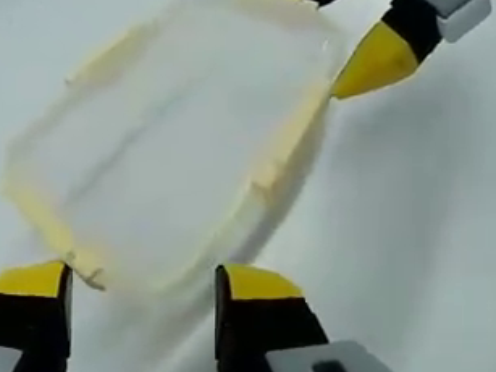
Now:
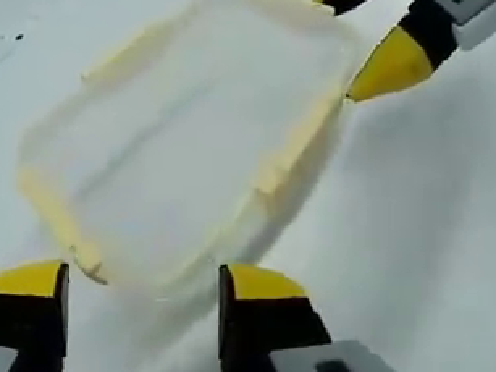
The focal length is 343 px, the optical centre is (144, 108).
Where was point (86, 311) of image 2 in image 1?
hidden
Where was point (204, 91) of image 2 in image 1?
[141, 117]
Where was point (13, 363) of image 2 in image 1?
on the gripper
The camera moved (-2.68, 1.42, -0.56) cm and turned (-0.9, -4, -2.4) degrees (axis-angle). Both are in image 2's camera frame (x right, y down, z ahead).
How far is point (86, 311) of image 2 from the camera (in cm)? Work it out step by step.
In image 1: hidden, so can't triangulate
Depth ≈ 15.9 cm
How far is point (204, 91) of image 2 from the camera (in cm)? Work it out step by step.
In image 1: (141, 117)
Lens distortion: small
Corrected for the turn = (141, 117) rotated by (0.9, 4, 2.4) degrees = (165, 112)
Parallax in x = 165 − 204 = -39 px
Pixels from centre = 165 − 144 = 21 px
Depth = (focal length × move right − pixels from centre × move ahead) ÷ parallax = (343 × (-2.68) − 21 × (-0.56)) ÷ (-39) = (-919.24 − (-11.76)) ÷ (-39) = -907.48 ÷ (-39) = 23.3 cm
